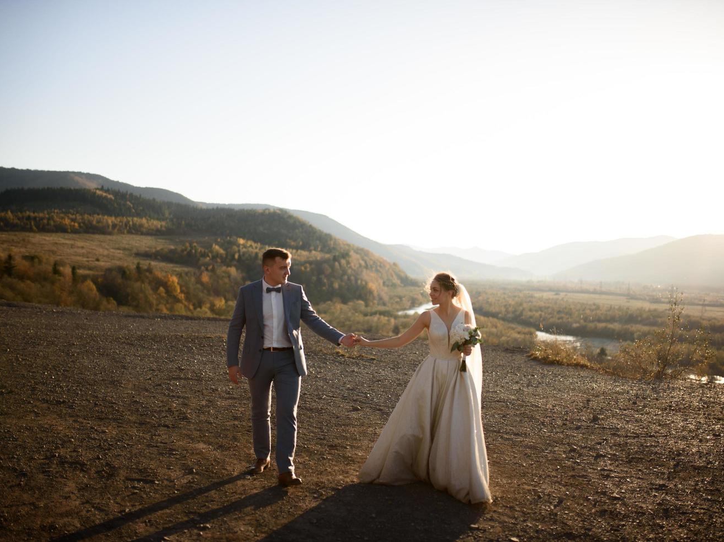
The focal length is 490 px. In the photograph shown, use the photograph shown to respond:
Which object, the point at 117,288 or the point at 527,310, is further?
the point at 527,310

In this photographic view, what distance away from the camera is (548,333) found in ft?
145

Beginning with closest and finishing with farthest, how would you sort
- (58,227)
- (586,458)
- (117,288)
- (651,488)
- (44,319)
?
(651,488) < (586,458) < (44,319) < (117,288) < (58,227)

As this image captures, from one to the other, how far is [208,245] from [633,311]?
50.7 metres

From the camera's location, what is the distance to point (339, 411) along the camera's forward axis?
26.8 ft

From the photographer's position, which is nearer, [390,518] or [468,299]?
[390,518]

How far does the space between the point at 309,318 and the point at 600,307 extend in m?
64.9

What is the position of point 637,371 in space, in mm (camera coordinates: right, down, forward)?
(7823, 2863, 13698)

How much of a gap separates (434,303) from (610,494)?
2.68 meters

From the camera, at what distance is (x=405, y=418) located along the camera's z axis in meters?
5.07

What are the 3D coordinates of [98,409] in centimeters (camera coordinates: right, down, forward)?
(-405, 214, 754)

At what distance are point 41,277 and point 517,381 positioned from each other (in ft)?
82.4

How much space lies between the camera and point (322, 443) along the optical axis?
6481mm

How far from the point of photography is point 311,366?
1211 centimetres

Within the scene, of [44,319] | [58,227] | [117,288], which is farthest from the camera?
[58,227]

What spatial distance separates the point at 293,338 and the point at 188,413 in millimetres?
3650

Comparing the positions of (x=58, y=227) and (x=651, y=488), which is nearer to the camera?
(x=651, y=488)

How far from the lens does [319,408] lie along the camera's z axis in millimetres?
8300

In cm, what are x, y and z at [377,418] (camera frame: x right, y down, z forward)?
(25, 240, 787)

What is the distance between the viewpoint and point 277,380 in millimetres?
4990

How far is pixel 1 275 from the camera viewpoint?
80.7 feet

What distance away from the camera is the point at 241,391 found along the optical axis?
9207 millimetres

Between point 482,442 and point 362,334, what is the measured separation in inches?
690
